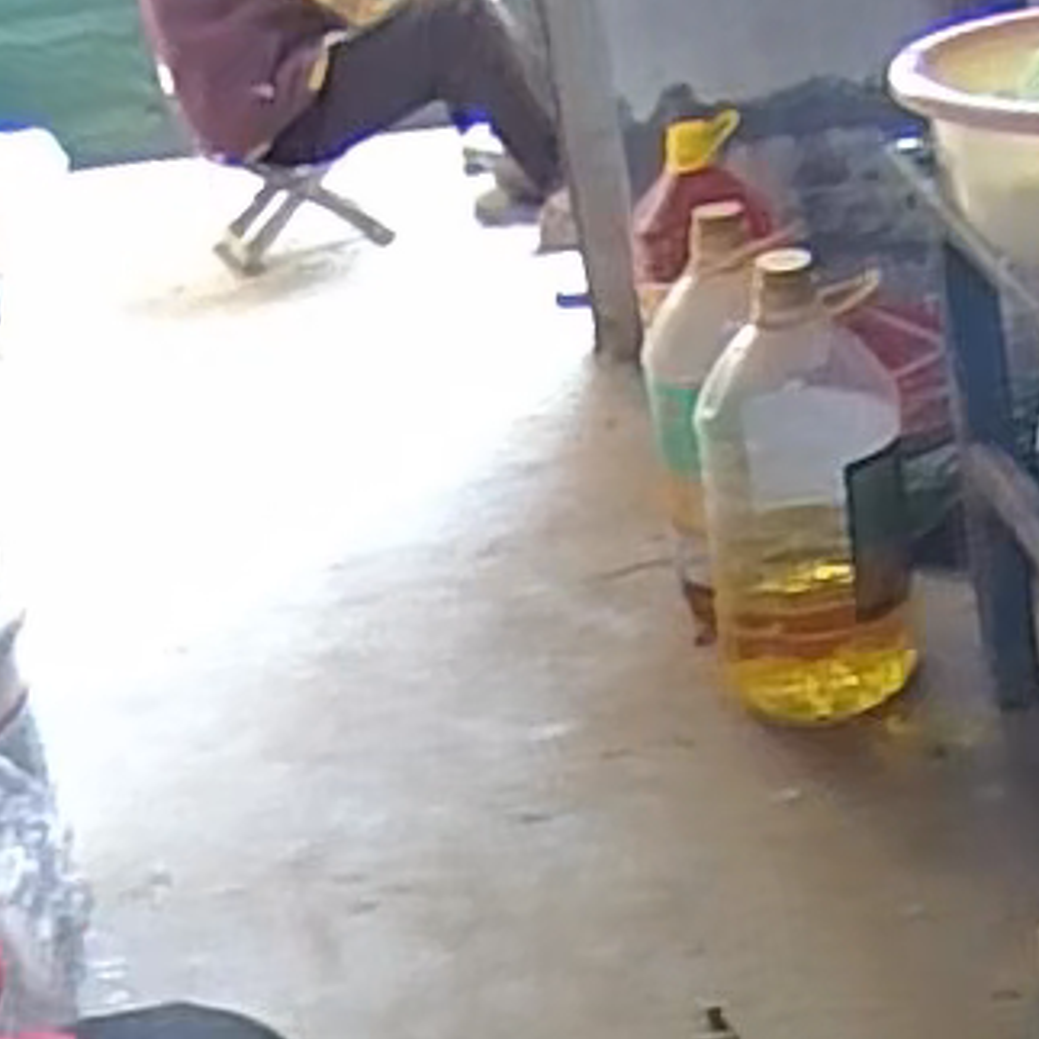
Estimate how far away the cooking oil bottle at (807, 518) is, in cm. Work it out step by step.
Edges: (783, 248), (821, 729)
Physical size ≈ 38.7 cm
Size in pixels = √((821 − 783)² + (729 − 248)²) = 482 px
Focal length ≈ 1870 px
Distance from the camera = focal length × physical size ÷ size in pixels = 1870 × 38.7 ÷ 482 = 150.1 cm
